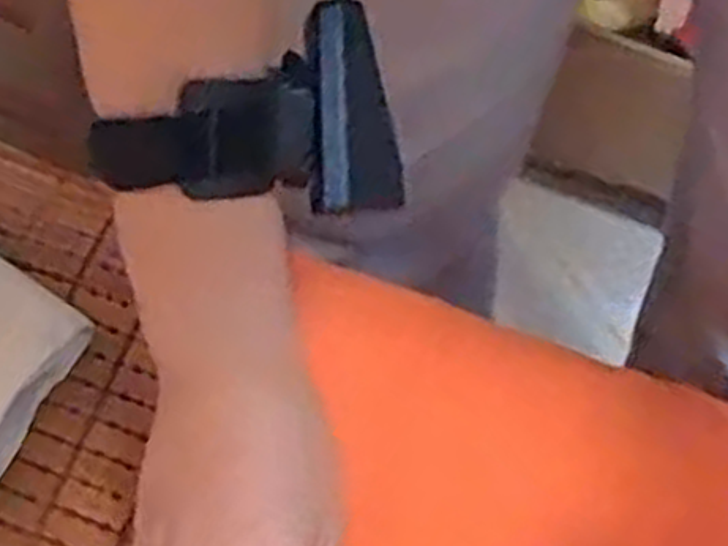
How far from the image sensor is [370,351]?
0.515 meters

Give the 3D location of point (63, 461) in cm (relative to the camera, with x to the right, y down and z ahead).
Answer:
(-12.2, 7.8, 45.7)

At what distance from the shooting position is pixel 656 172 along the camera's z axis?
0.993m

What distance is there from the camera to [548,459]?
504 millimetres

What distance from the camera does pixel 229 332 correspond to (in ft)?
1.234

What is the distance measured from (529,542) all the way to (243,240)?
0.183 metres

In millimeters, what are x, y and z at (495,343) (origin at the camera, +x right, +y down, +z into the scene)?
(55, 32, 540)

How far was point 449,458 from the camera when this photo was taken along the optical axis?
492 millimetres

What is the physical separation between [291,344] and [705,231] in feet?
1.122

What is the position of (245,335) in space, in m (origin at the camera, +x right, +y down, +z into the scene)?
(-0.039, 0.021, 0.378)

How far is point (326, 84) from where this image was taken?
38.8cm

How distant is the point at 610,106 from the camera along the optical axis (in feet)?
3.273

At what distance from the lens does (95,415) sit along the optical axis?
0.470 m

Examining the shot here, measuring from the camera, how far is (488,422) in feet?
1.671
